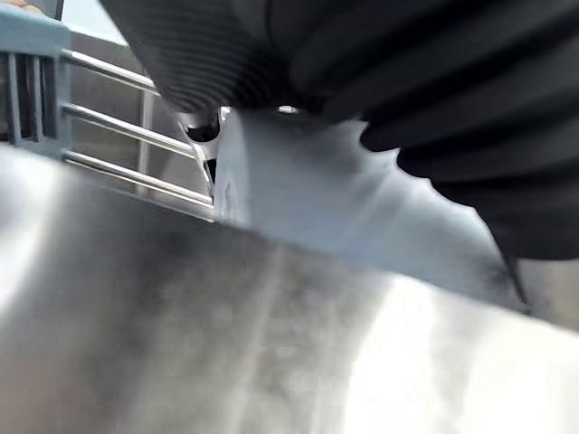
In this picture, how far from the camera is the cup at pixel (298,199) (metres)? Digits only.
0.078
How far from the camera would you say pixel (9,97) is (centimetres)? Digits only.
15.4
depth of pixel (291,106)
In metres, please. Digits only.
0.078
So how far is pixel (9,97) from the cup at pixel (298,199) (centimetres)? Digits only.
19.5
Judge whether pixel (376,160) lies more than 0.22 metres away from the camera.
no
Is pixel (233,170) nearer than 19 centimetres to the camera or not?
yes
